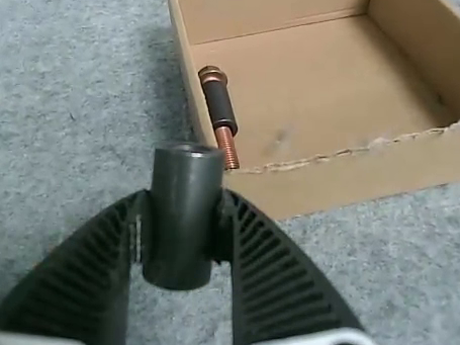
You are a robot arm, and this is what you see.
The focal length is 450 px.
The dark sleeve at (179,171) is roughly 16 mm across.
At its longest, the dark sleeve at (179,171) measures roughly 36 mm.
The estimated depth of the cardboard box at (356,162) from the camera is 200 mm.
